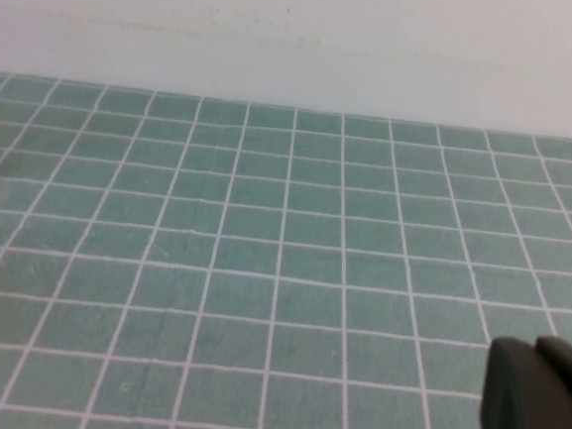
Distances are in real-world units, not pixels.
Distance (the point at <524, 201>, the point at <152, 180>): 12 inches
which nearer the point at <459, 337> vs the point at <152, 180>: the point at <459, 337>
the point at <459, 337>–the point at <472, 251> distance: 3 inches
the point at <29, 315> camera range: 14 inches
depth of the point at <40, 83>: 22 inches
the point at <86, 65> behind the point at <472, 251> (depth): 4 inches
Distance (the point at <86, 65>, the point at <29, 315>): 11 inches
